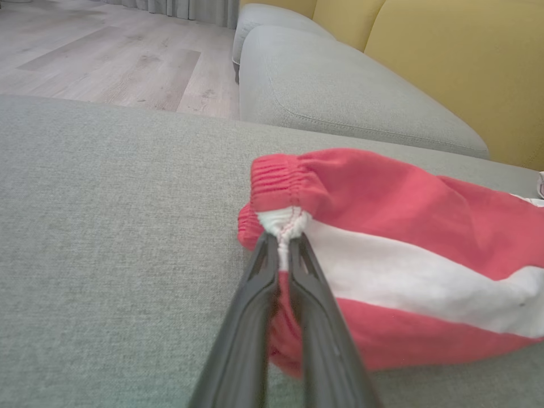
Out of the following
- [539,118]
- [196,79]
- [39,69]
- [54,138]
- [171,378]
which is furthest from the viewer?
[196,79]

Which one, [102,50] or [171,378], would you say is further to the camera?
[102,50]

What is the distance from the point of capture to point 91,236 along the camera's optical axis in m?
0.159

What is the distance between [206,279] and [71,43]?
6.828ft

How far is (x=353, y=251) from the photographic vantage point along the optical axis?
0.354ft

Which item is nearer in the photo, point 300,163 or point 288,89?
point 300,163

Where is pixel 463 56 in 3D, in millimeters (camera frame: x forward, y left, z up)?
(807, -570, 442)

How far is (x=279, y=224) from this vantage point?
10.1 centimetres

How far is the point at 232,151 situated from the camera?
265 millimetres

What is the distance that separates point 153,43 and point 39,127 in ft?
6.878

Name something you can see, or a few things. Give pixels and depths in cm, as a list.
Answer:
- yellow backrest (485, 73): 72.3 cm

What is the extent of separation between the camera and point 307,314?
72 mm

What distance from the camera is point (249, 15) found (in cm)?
167.2

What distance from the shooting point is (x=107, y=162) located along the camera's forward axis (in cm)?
21.6

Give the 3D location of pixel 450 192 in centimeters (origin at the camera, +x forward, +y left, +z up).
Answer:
(14.2, -9.4, 0.6)

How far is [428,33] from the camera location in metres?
0.978

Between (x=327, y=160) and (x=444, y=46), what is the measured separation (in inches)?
41.94

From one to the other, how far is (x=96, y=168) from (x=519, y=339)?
28.5 centimetres
